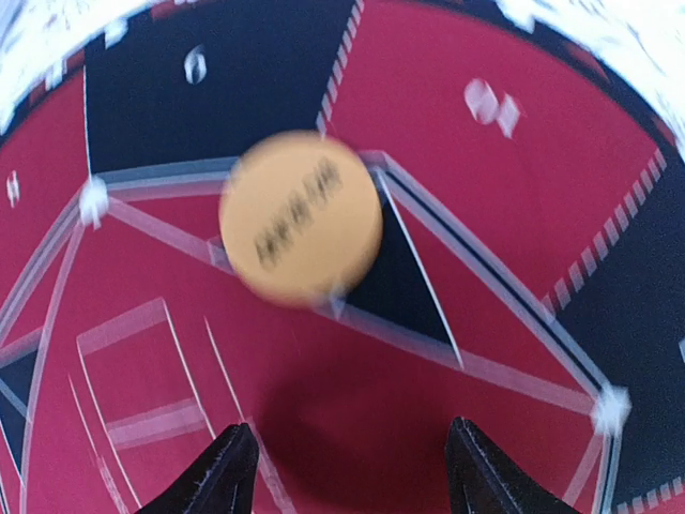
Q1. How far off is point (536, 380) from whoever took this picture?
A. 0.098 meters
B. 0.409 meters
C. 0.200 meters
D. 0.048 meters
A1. A

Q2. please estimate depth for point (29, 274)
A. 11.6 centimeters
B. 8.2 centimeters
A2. A

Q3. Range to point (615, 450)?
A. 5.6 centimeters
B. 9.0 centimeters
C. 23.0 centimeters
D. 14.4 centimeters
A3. B

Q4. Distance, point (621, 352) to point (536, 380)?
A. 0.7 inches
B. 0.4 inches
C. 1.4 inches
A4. C

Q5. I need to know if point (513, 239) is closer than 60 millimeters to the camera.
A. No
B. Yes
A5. A

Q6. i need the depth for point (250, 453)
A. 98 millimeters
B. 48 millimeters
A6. A

